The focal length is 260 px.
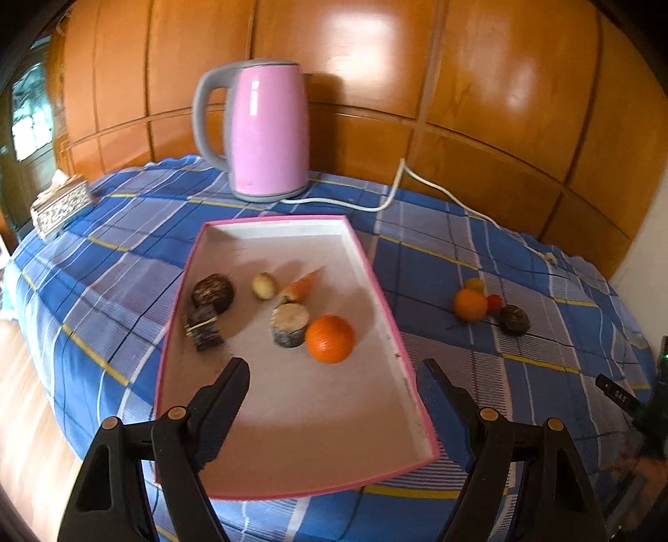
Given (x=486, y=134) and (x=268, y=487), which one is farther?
(x=486, y=134)

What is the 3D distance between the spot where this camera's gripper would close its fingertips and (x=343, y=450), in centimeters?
8.2

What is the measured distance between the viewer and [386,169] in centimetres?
49.5

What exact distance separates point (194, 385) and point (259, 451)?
7.5 centimetres

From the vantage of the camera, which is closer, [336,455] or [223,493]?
[223,493]

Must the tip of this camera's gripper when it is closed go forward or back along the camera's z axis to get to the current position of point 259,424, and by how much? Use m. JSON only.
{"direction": "forward", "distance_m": 0.032}

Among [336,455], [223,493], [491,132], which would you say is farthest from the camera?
[491,132]

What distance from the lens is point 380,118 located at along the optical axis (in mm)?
430

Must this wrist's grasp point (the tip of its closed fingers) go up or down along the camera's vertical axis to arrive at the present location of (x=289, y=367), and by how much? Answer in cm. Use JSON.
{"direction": "down", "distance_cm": 2.8}

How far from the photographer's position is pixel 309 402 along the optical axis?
0.180 metres

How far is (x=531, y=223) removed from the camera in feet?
1.516

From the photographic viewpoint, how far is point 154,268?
0.268 m

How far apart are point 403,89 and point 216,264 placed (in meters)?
0.461

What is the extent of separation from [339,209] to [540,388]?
377mm

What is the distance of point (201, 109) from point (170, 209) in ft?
0.618

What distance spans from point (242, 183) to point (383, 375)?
1.155ft

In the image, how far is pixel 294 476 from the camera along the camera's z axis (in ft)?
0.453

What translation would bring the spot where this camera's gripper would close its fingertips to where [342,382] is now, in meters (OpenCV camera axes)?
(0.009, 0.039, 0.064)

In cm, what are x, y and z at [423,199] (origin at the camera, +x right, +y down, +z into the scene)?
(18.4, -18.2, 46.9)

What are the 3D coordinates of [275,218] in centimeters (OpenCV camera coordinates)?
(-7.1, -9.0, 31.0)

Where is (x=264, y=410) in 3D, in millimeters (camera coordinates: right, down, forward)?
(-50, 89, 171)

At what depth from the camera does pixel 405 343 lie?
23.4 centimetres

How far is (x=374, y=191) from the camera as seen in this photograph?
0.466 meters

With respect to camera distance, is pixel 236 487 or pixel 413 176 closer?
pixel 236 487

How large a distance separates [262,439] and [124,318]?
0.642 feet

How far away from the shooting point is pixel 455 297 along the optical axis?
0.868 ft

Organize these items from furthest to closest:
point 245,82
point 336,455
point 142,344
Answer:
point 245,82
point 142,344
point 336,455
